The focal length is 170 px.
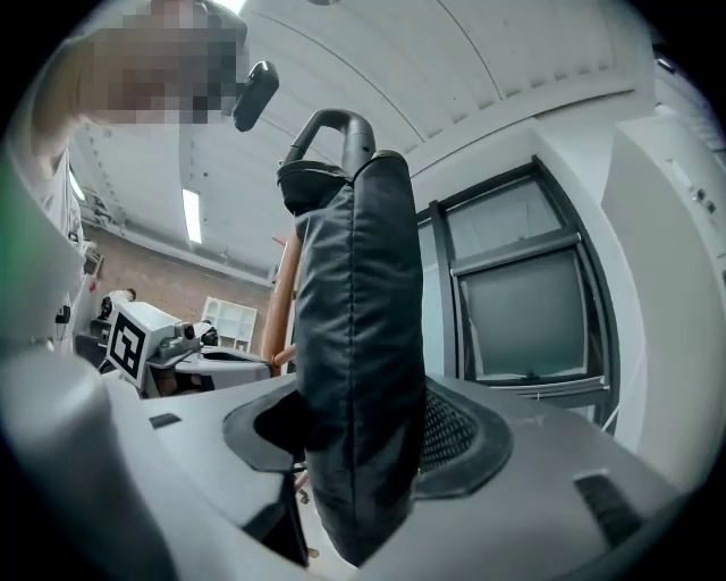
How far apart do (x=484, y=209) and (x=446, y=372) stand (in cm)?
131.6

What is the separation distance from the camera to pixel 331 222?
84mm

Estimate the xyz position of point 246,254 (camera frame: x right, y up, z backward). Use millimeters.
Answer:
(-2445, 702, -3114)

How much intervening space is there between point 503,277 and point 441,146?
1.103m

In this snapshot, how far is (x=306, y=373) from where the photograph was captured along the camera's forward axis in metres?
0.075

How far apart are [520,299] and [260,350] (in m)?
4.315

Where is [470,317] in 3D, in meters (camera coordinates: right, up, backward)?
(0.739, -0.200, -1.085)

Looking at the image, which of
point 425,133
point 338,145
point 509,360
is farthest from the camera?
point 338,145

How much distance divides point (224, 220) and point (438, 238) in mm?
3007

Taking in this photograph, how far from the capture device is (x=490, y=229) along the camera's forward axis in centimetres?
114.0

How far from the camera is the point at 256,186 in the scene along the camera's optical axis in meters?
1.638

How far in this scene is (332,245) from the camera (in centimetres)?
8.2

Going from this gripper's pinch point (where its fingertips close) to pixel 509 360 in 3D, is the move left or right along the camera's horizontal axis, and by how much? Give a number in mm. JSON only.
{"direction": "right", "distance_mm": 958}

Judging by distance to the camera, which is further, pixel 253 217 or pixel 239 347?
pixel 239 347

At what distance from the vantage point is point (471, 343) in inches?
42.32

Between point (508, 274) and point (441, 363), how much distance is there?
74.8 cm

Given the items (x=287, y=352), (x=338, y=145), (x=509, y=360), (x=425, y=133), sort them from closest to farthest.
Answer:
(x=287, y=352) < (x=509, y=360) < (x=425, y=133) < (x=338, y=145)

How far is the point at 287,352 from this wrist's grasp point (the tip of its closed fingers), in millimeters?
160

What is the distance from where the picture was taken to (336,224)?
83 mm

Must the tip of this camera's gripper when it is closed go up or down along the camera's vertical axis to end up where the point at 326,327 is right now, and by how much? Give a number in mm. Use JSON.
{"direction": "up", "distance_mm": 35}

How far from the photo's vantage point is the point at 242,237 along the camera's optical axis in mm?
2585

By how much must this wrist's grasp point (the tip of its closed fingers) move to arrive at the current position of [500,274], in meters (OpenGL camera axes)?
(0.890, 0.148, -0.835)

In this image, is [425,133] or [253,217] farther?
[253,217]

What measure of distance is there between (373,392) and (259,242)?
11.055 feet

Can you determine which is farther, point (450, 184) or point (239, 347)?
point (239, 347)

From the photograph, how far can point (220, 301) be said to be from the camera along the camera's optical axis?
2866 millimetres

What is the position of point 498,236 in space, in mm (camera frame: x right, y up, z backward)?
(1023, 398, -1088)
